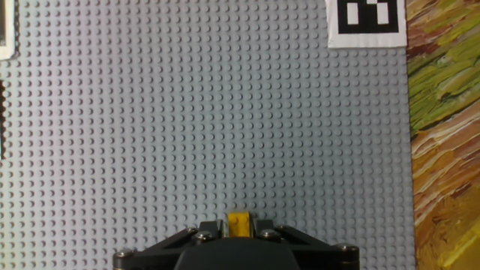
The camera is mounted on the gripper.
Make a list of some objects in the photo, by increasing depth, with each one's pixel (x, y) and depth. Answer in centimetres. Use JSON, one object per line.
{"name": "white framed object", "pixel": [7, 25], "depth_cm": 26.8}
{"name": "gray lego baseplate", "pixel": [130, 124], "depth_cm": 27.2}
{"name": "white framed object", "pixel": [351, 23], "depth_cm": 27.9}

